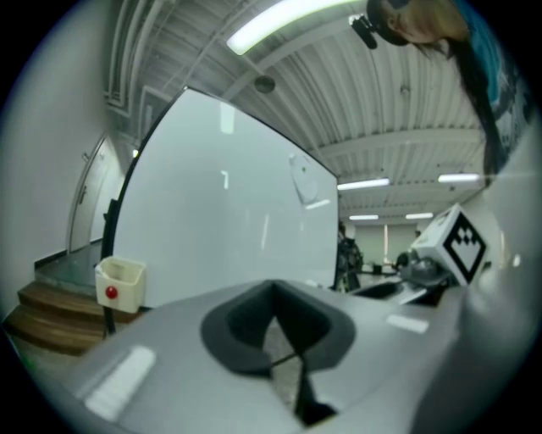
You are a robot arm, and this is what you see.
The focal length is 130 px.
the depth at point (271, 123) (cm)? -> 181.3cm.
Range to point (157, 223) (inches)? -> 12.6in.
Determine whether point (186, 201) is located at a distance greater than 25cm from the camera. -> Yes.
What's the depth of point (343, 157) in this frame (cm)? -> 228.9cm.
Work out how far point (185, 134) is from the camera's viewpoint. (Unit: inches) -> 14.9in.
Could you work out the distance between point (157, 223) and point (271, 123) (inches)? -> 85.8in.
